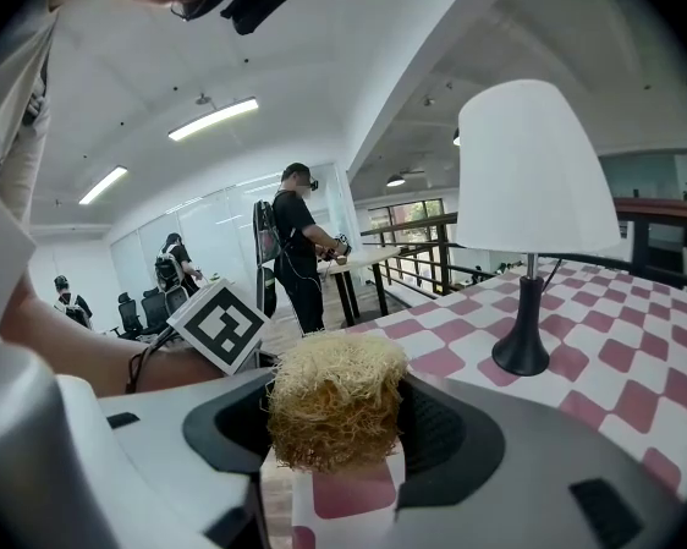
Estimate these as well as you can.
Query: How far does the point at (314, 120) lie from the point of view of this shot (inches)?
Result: Approx. 110.7 in.
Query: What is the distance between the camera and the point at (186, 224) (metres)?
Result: Approx. 2.828 m.
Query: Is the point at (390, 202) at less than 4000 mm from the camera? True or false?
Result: False.
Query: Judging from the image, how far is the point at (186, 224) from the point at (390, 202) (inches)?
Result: Approx. 233.0 in.
